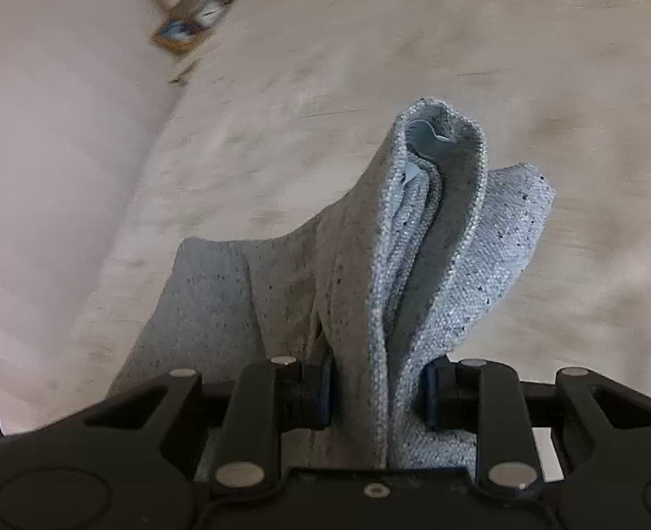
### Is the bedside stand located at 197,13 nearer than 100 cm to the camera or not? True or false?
false

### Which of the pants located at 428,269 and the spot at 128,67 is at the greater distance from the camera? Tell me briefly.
That would be the spot at 128,67.

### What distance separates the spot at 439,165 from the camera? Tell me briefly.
Roughly 12.2 cm.

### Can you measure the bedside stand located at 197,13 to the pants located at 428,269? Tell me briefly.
They're about 188.6 cm apart.

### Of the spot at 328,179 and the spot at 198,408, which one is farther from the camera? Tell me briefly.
Farther: the spot at 328,179

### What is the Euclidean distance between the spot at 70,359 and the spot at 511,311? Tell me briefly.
The distance is about 80.9 cm.

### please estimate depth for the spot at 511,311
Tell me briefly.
28.6 cm, roughly.

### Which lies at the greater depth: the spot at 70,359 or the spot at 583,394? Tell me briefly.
It would be the spot at 70,359.

